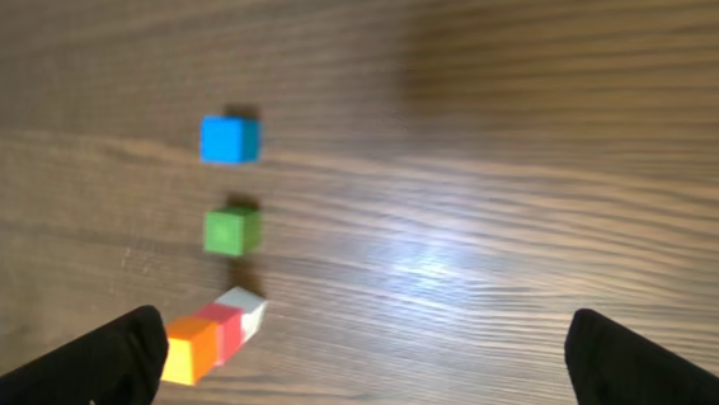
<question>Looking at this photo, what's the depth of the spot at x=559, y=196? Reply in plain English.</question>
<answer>The depth of the spot at x=559, y=196 is 24.7 centimeters.</answer>
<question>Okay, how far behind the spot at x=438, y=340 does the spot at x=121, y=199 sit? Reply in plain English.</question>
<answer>Behind the spot at x=438, y=340, at a greater camera distance, sits the spot at x=121, y=199, by 5.0 centimeters.</answer>
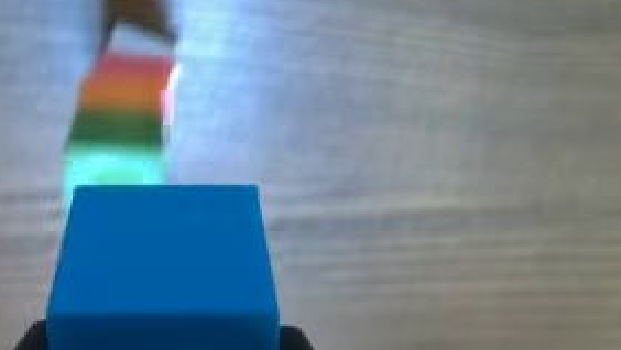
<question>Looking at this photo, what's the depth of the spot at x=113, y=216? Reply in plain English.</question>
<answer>The depth of the spot at x=113, y=216 is 9.0 centimeters.</answer>
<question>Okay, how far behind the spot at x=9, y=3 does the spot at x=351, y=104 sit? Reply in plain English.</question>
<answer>Behind the spot at x=9, y=3, at a greater camera distance, sits the spot at x=351, y=104, by 4.6 centimeters.</answer>
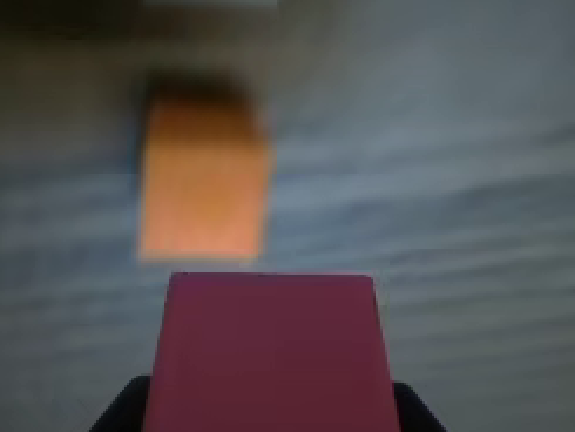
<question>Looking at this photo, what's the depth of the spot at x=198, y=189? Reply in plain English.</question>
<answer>The depth of the spot at x=198, y=189 is 16.2 centimeters.</answer>
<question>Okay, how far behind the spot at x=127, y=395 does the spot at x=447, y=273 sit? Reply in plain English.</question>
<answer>Behind the spot at x=127, y=395, at a greater camera distance, sits the spot at x=447, y=273, by 11.0 centimeters.</answer>
